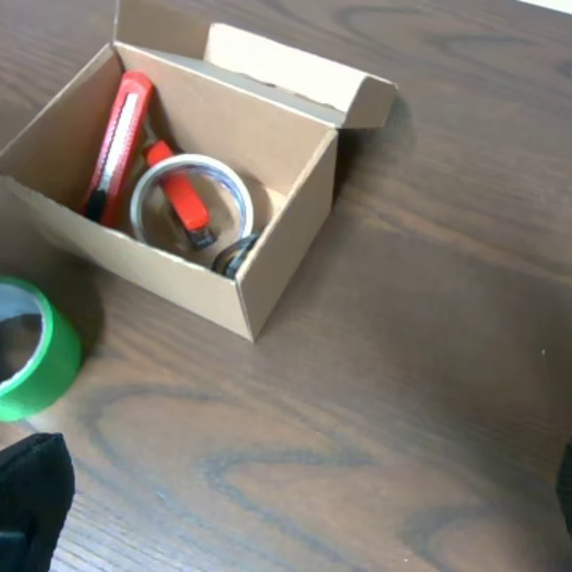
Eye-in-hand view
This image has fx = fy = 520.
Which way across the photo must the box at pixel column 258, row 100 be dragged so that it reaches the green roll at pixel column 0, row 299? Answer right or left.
left
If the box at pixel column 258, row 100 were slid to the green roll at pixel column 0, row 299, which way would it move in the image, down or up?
down
